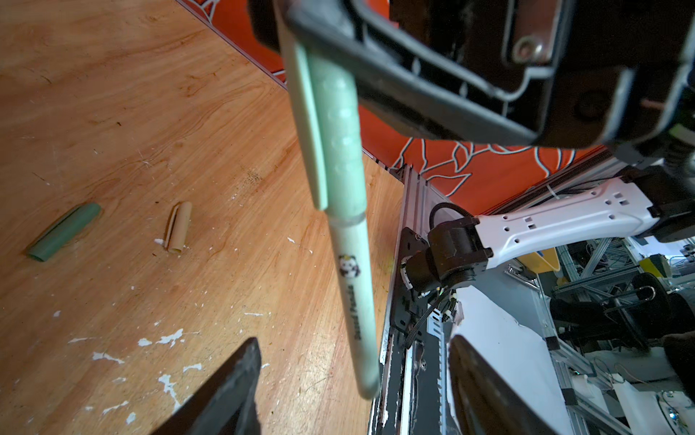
Question: Relative to the gripper, where exactly is the pale green pen: left/right, above/below, ahead/behind? Answer in a sentence.
Answer: The move that takes the tool tip to the pale green pen, in its own frame, is 0 mm to the left, 38 mm up and 2 mm back.

Question: can u tell if the tan cap near (178, 228) is left or right of gripper
Answer in a sentence.
Answer: In this image, the tan cap near (178, 228) sits on the gripper's left.

Question: How far must the end effector move forward until its tips are level with the tan cap near (178, 228)? Answer in a sentence.
Answer: The approach depth from the fingertips to the tan cap near (178, 228) is about 174 mm.

Question: what depth is the dark green cap near (64, 233) at
Answer in a sentence.
Answer: In this image, the depth of the dark green cap near (64, 233) is roughly 219 mm.

Question: Where does the dark green cap near (64, 233) sit laterally compared with the fingertips? Answer in a sentence.
Answer: The side-to-side move that centers the gripper on the dark green cap near (64, 233) is 258 mm to the left.

